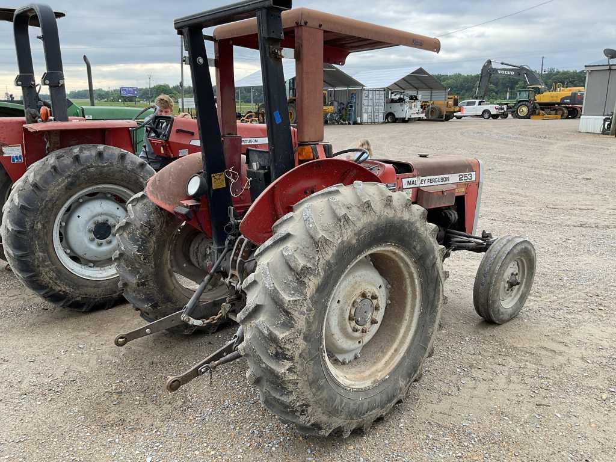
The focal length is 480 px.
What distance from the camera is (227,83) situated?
307cm

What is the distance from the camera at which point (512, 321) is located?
396 cm

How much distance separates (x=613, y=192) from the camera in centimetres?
921

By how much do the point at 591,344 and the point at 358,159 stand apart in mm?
2214

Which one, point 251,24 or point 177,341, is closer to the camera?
point 251,24

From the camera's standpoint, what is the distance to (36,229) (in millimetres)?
3926

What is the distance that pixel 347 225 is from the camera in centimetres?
219

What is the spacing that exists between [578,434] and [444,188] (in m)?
2.07

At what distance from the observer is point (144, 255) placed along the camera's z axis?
3164mm

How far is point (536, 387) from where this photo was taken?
9.87 ft

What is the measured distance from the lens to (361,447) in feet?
8.11

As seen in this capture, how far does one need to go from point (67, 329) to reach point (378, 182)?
2916 mm

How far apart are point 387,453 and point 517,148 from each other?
627 inches

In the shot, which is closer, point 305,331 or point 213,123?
point 305,331

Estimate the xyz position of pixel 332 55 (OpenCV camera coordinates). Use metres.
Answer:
(0.17, -1.16, 3.17)

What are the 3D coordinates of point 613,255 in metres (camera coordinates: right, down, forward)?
(3.53, 0.29, 5.52)

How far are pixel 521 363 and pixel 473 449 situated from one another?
1.06m

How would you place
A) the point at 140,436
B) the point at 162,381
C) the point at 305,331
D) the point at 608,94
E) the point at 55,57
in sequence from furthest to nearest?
the point at 608,94
the point at 55,57
the point at 162,381
the point at 140,436
the point at 305,331

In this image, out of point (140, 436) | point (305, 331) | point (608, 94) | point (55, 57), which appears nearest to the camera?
point (305, 331)

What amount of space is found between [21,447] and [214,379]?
1087mm

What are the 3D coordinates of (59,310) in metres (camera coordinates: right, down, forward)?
(-2.25, 0.71, 4.33)

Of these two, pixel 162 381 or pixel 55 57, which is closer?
pixel 162 381

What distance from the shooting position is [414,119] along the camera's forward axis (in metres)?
35.1
